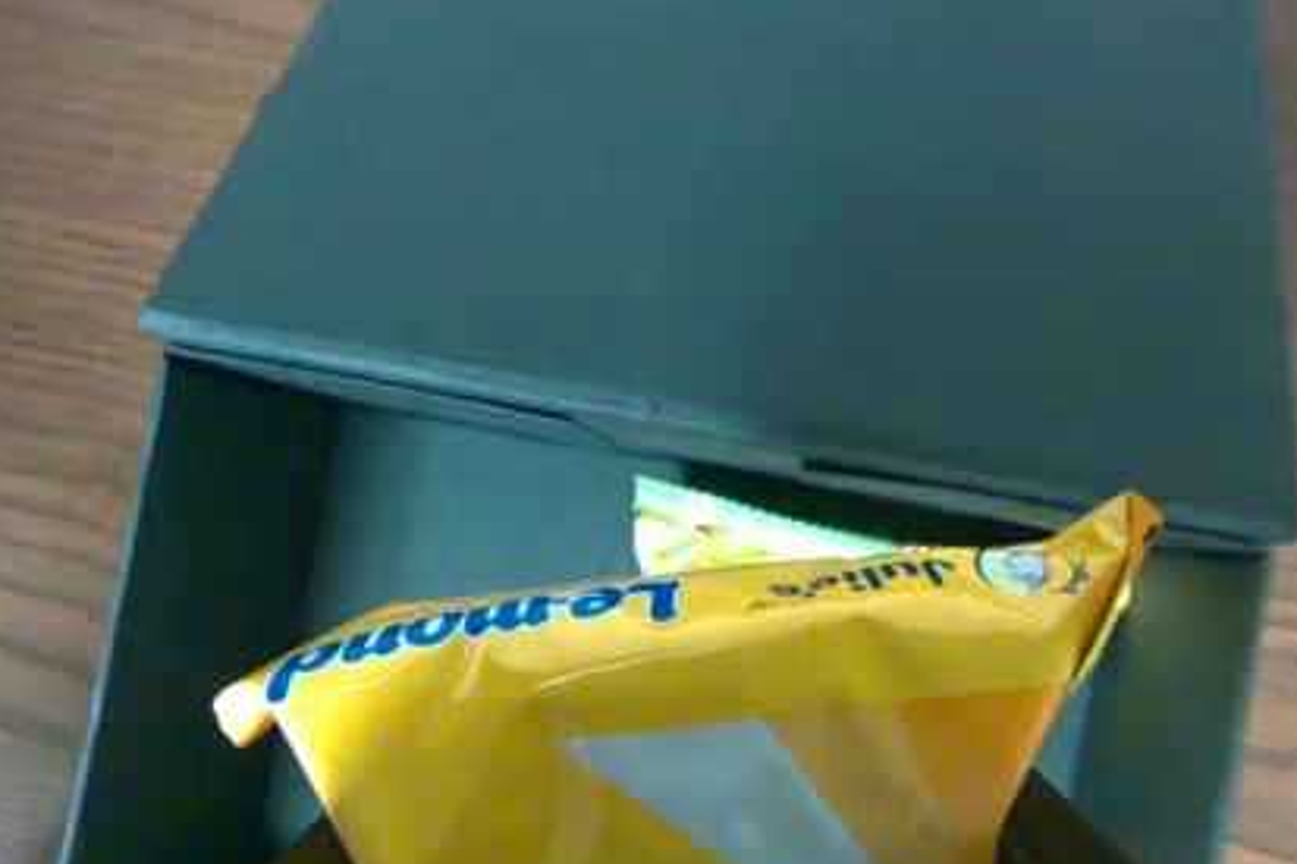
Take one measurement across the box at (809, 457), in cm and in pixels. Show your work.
True span ≈ 19.6 cm
Opposite edges: (149, 457), (1292, 457)
Span in the image = 1292 − 149 = 1143 px
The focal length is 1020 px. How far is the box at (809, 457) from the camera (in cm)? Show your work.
Depth = focal length × true span / span in the image = 1020 × 19.6 / 1143 = 17.5 cm
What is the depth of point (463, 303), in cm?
18.1
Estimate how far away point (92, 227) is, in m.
0.275
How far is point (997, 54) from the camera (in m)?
0.213
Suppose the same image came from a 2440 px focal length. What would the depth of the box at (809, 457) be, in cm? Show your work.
Depth = focal length × true span / span in the image = 2440 × 19.6 / 1143 = 41.8 cm
